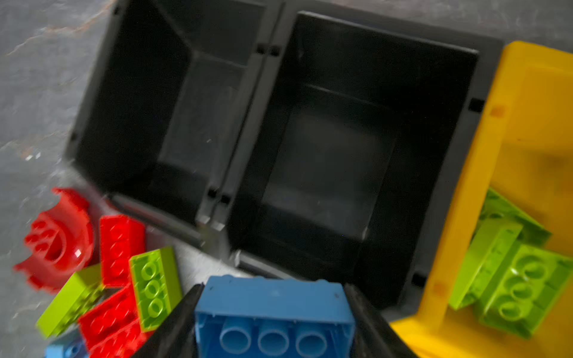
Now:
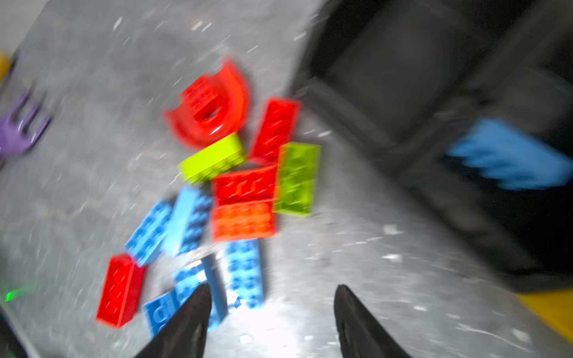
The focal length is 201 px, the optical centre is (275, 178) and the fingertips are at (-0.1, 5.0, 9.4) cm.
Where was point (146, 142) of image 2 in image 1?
[18, 299]
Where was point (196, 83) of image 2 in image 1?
[34, 226]
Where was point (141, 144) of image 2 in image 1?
[14, 303]
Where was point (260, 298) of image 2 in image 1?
out of view
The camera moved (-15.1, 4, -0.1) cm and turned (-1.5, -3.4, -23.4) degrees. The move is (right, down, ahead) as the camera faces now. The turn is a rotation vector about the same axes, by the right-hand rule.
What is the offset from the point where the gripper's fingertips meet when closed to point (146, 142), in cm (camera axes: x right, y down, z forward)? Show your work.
In image 1: (18, 299)
Lens distortion: small
Corrected for the turn = (18, 299) rotated by (1.5, 3.4, 23.4) degrees = (26, 184)
Parallax in x = 26 - 146 = -120 px
Pixels from centre = 26 - 275 = -249 px
Depth = (focal length · move right - pixels from centre · move ahead) / parallax = (201 · (-15.1) - (-249) · (-0.1)) / (-120) = (-3035.1 - 24.9) / (-120) = -3060 / (-120) = 25.5 cm
Right of the camera ≈ -16.3 cm
Down from the camera ≈ -4.3 cm
From the fingertips = (right, down, depth) - fingertips = (-16.3, -4.3, 25.5) - (-0.1, 5.0, 9.4) = (-16.2, -9.3, 16.1) cm
Between the fingers? no
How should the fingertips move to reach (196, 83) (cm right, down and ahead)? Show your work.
In image 1: (34, 226)
Lens distortion: small
Corrected for the turn = (34, 226) rotated by (1.5, 3.4, 23.4) degrees = (63, 127)
Parallax in x = 63 - 196 = -133 px
Pixels from centre = 63 - 275 = -212 px
Depth = (focal length · move right - pixels from centre · move ahead) / parallax = (201 · (-15.1) - (-212) · (-0.1)) / (-133) = (-3035.1 - 21.2) / (-133) = -3056.3 / (-133) = 23.0 cm
Right of the camera ≈ -9.0 cm
Down from the camera ≈ -10.3 cm
From the fingertips = (right, down, depth) - fingertips = (-9.0, -10.3, 23.0) - (-0.1, 5.0, 9.4) = (-8.9, -15.3, 13.6) cm
Between the fingers? no
